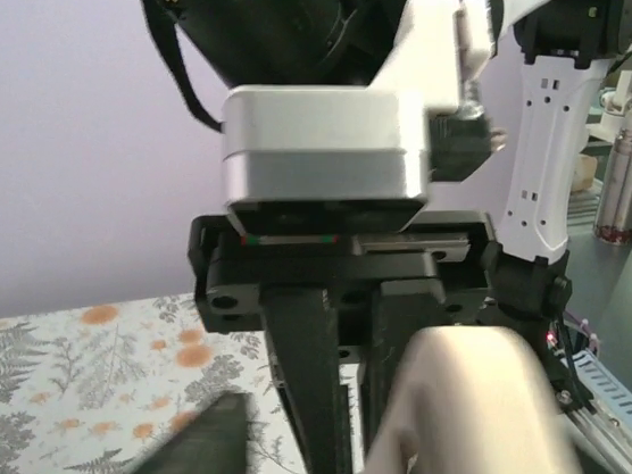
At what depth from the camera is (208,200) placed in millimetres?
735

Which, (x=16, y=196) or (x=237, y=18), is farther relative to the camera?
(x=16, y=196)

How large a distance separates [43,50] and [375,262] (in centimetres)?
62.4

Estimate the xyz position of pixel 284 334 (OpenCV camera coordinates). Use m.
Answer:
(-0.008, 0.027, 0.138)

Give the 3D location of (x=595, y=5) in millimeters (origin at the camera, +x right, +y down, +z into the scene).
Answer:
(221, -184, 371)

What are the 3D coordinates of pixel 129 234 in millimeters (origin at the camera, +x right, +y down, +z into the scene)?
(-267, -3, 730)

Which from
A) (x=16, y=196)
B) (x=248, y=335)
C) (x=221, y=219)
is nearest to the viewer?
(x=221, y=219)

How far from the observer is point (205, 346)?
62.2cm

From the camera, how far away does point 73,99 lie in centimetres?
64.5

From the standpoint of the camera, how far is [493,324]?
1.842 ft

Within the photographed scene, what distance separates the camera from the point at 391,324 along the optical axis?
0.14m

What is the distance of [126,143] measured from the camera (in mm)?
680

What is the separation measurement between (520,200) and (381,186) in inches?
16.42

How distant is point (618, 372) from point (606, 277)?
22.4 cm

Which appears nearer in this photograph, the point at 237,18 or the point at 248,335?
the point at 237,18

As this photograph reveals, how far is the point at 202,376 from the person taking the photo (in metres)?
0.57

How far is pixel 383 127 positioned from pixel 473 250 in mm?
84

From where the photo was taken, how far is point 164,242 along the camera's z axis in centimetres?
74.7

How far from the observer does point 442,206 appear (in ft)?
2.77

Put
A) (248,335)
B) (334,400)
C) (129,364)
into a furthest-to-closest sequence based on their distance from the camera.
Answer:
1. (248,335)
2. (129,364)
3. (334,400)

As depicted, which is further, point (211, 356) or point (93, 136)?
point (93, 136)

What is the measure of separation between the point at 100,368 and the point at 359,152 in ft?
1.92

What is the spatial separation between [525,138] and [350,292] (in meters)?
0.37
